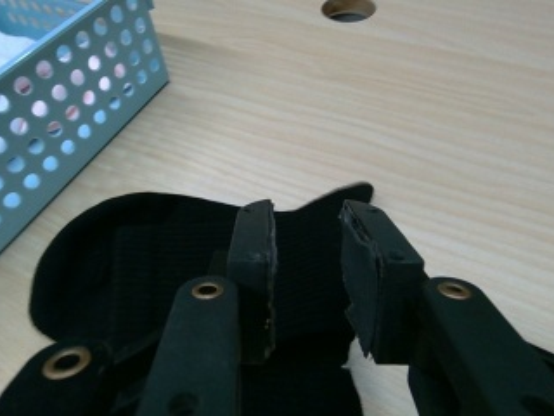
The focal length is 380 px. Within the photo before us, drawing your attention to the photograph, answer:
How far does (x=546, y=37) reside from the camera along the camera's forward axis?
29.3 centimetres

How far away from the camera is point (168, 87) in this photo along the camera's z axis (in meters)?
0.296

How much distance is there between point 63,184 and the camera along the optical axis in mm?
239

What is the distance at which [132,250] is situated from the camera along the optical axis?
0.198m

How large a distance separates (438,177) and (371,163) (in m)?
0.040

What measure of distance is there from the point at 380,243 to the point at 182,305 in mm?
42

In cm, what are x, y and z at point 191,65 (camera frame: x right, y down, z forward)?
(-7.1, -11.9, 31.1)

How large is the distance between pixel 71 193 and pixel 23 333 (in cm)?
8.9

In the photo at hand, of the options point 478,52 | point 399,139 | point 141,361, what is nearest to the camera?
point 141,361

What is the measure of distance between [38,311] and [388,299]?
18.0 cm

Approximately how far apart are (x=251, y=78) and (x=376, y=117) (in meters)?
0.102

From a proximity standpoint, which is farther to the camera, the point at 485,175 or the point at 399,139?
the point at 399,139

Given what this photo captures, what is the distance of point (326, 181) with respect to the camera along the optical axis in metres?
0.231

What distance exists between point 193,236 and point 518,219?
0.178 m

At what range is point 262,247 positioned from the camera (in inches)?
3.19

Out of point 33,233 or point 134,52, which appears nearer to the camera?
point 33,233

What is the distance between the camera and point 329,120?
0.856 ft

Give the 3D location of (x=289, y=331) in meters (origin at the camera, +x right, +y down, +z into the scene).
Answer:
(0.006, 0.054, 0.165)

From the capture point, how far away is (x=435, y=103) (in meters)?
0.262

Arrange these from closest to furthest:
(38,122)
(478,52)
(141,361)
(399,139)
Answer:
(141,361) → (38,122) → (399,139) → (478,52)

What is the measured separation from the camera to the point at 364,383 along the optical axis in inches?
6.47

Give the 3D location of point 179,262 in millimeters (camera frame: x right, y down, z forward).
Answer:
(-51, 28, 195)

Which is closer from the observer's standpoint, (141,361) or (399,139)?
(141,361)
